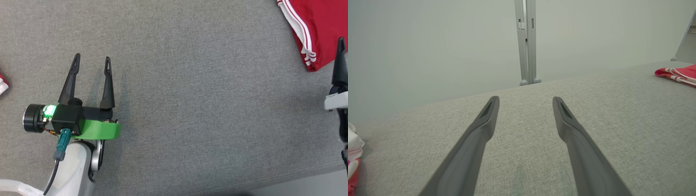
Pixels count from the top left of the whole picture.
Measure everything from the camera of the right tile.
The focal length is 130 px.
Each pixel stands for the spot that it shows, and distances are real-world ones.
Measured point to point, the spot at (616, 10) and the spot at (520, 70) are 511 mm apart.
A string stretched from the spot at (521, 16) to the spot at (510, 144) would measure 496 mm.
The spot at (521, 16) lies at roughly 509 mm from the camera.
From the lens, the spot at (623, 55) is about 711 mm away.
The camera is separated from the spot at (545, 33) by 561 mm.
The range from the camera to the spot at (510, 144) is 176 mm.
